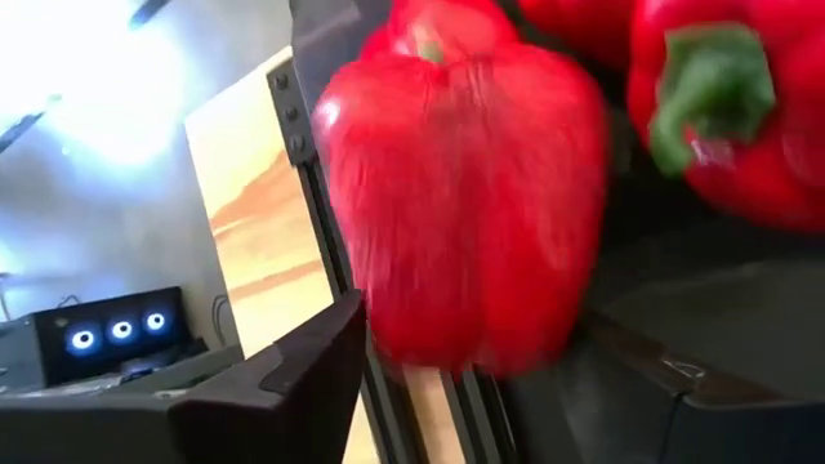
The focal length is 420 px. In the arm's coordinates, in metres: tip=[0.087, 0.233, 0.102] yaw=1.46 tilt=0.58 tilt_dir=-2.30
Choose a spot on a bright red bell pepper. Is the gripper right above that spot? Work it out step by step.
Bright red bell pepper: pixel (465, 205)
Going straight down, the gripper lands at: (454, 309)
Gap right in the image: about 0.010 m
Gap up in the image: about 0.026 m
Image right, in the arm's axes = (cos(yaw), sin(yaw)) = (cos(1.46), sin(1.46)) = (0.111, 0.994)
Image up, in the arm's axes = (-sin(yaw), cos(yaw)) = (-0.994, 0.111)
Move = gap right * image right + gap up * image up = 0.010 * (0.111, 0.994) + 0.026 * (-0.994, 0.111) = (-0.025, 0.013) m
Target = tip + move = (0.087, 0.233) + (-0.025, 0.013) = (0.062, 0.246) m
Distance to move = sqrt((-0.025)^2 + 0.013^2) = 0.028 m
Lined up (within 0.02 m)? 0.028 >= 0.02, so no
